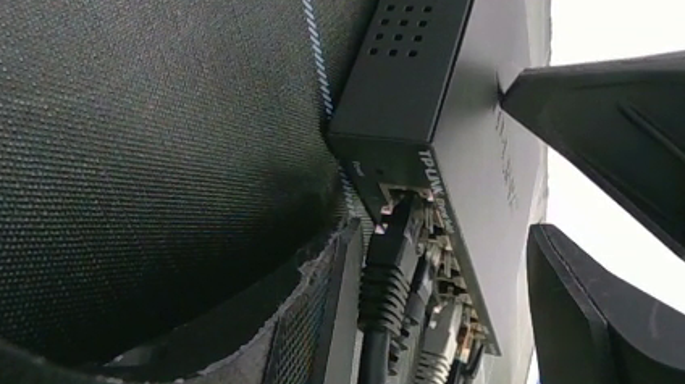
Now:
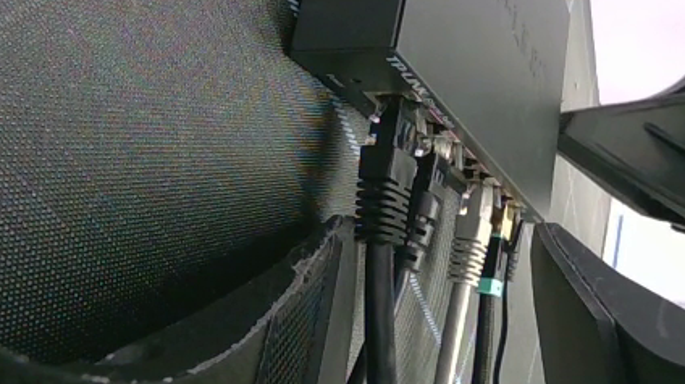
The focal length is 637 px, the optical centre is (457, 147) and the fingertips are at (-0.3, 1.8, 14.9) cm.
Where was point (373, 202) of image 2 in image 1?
[378, 288]
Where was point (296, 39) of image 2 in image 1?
[334, 123]
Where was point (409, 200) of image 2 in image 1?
[407, 294]
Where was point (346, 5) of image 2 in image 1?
[383, 98]
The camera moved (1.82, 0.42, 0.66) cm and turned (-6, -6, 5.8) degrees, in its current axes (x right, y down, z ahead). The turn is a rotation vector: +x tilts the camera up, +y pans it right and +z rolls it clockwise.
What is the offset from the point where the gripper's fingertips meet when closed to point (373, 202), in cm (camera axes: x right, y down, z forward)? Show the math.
In image 1: (378, 288)
Lens distortion: small
Corrected for the turn = (378, 288) rotated by (6, 6, -5.8) degrees = (457, 222)
Shift in x = 457 − 373 = 84 px
Pixels from centre = 457 − 457 = 0 px
Depth = (focal length × move right − pixels from centre × move ahead) ÷ shift = (637 × 1.82 − 0 × 0.66) ÷ 84 = (1159.34 − 0) ÷ 84 = 1159.34 ÷ 84 = 13.8 cm
Right of the camera = (x − centre x) × depth ÷ focal length = (373 − 457) × 13.8 ÷ 637 = -1.8 cm
Down from the camera = (y − centre y) × depth ÷ focal length = (202 − 147) × 13.8 ÷ 637 = 1.2 cm
Offset = (right, down, depth) − fingertips = (-1.8, 1.2, 13.8) − (-0.3, 1.8, 14.9) = (-1.5, -0.6, -1.1) cm
Between the fingers? maybe
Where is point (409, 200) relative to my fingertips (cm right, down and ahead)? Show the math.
In image 1: (407, 294)
Lens distortion: small
Corrected for the turn = (407, 294) rotated by (6, 6, -5.8) degrees = (486, 226)
Shift in x = 486 − 409 = 77 px
Pixels from centre = 486 − 457 = 29 px
Depth = (focal length × move right − pixels from centre × move ahead) ÷ shift = (637 × 1.82 − 29 × 0.66) ÷ 77 = (1159.34 − 19.14) ÷ 77 = 1140.2 ÷ 77 = 14.8 cm
Right of the camera = (x − centre x) × depth ÷ focal length = (409 − 457) × 14.8 ÷ 637 = -1.1 cm
Down from the camera = (y − centre y) × depth ÷ focal length = (200 − 147) × 14.8 ÷ 637 = 1.2 cm
Offset = (right, down, depth) − fingertips = (-1.1, 1.2, 14.8) − (-0.3, 1.8, 14.9) = (-0.8, -0.6, -0.1) cm
Between the fingers? yes
